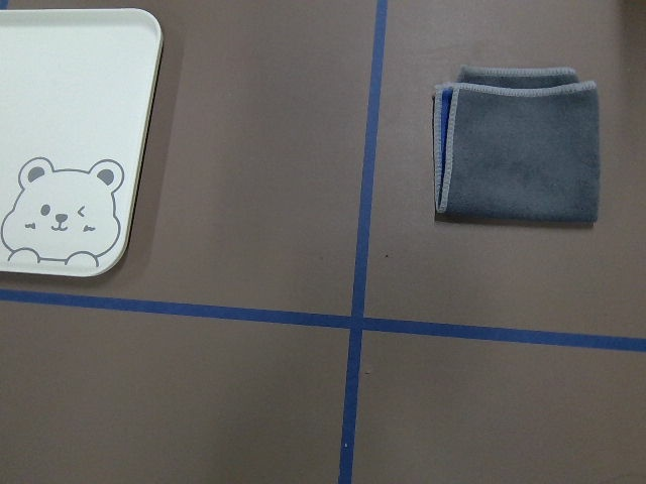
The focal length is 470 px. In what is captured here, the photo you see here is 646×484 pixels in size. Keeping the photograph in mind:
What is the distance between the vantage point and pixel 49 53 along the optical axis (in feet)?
1.530

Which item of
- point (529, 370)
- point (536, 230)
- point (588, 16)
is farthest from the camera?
point (588, 16)

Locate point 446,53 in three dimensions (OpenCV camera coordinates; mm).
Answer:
(111, -170, 423)

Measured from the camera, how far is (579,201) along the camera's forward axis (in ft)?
1.217

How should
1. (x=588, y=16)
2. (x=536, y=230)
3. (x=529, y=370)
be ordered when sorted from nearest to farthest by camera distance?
(x=529, y=370), (x=536, y=230), (x=588, y=16)

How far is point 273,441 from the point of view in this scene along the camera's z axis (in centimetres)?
36.3

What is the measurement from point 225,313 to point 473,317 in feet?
0.662

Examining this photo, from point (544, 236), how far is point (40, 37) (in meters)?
0.517

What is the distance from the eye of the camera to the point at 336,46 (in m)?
0.436

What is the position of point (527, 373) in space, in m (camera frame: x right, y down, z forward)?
(0.155, 0.102, 0.356)

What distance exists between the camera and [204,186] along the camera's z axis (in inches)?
16.46

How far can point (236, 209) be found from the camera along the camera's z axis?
41.0 centimetres

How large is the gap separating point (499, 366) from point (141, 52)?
1.415 ft

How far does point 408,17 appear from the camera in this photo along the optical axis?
1.430 ft

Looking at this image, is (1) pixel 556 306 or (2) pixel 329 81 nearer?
(1) pixel 556 306

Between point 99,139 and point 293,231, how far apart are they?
0.208 metres

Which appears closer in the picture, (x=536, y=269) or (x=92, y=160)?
(x=536, y=269)

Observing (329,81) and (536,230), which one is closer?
(536,230)

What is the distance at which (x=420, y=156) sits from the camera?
1.324 ft

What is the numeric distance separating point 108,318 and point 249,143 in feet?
0.640

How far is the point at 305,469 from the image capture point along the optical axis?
0.356 metres

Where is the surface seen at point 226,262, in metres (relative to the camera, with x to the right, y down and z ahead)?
(-0.084, 0.019, 0.399)

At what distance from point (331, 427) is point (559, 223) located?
0.245 metres
